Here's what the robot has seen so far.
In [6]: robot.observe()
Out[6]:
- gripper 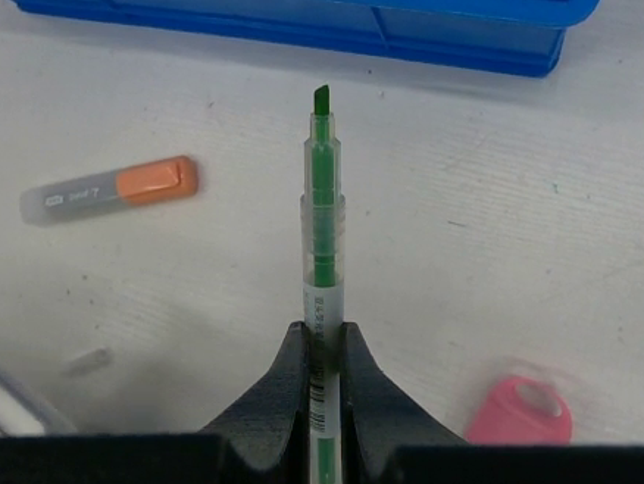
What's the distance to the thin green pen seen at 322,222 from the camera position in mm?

132 mm.

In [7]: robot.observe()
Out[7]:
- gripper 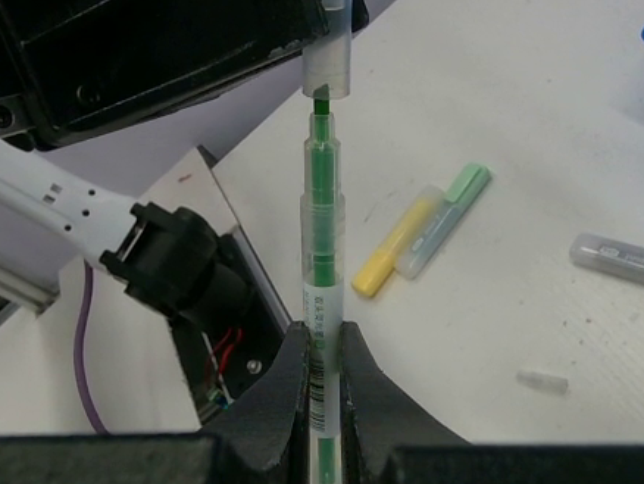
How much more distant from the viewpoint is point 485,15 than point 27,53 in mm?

484 mm.

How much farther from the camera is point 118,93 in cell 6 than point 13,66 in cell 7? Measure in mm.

219 mm.

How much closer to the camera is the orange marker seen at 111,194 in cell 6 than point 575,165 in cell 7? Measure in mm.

119 mm.

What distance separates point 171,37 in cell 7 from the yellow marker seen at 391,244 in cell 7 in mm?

398 mm.

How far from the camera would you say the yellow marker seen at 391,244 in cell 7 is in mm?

506 mm.

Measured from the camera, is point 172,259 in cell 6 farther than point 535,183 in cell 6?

Yep.

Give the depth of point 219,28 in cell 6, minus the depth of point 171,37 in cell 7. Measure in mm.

212 mm.

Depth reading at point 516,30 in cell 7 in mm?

582 mm.

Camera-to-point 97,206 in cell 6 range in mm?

353 mm.

